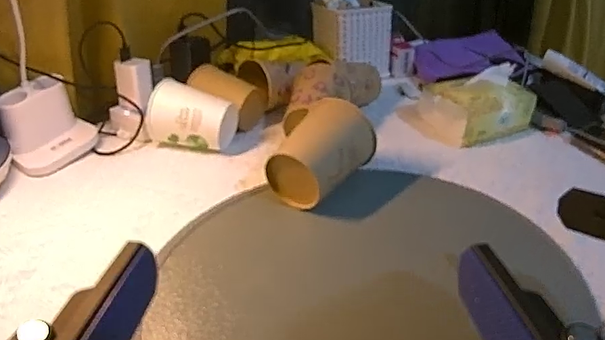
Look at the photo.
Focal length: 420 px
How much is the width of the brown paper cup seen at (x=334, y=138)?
58mm
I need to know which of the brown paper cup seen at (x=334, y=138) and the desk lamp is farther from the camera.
the desk lamp
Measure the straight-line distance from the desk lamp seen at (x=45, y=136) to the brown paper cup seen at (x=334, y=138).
320mm
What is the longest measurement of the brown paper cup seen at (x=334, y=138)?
99mm
